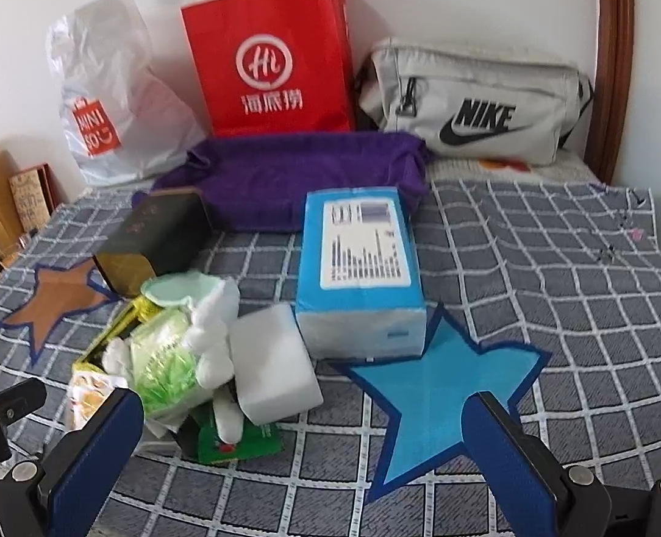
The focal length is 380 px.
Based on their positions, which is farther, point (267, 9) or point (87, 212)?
point (87, 212)

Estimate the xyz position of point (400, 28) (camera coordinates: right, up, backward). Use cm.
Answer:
(12.5, 40.6, -53.7)

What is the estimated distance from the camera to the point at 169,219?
34.7 centimetres

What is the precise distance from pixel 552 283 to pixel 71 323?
1.599ft

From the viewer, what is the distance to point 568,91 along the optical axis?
0.449 m

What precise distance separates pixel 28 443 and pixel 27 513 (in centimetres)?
28.5

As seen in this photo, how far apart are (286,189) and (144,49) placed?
323mm

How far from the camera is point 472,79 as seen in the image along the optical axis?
0.461 meters

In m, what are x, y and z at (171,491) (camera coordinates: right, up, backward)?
(-0.103, -0.148, -0.201)

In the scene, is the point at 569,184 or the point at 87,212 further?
the point at 87,212

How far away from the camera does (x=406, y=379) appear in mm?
258

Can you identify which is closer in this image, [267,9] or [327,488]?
[327,488]

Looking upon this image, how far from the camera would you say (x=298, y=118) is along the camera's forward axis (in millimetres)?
542

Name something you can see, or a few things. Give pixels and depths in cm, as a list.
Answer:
- white sponge block (274, 364): 24.2 cm
- purple cloth (296, 175): 51.1 cm
- blue tissue box (360, 266): 27.3 cm

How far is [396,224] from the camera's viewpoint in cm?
31.0

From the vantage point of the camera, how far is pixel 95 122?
470 mm

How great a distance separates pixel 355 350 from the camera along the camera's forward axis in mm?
272

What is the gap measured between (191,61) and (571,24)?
710 millimetres
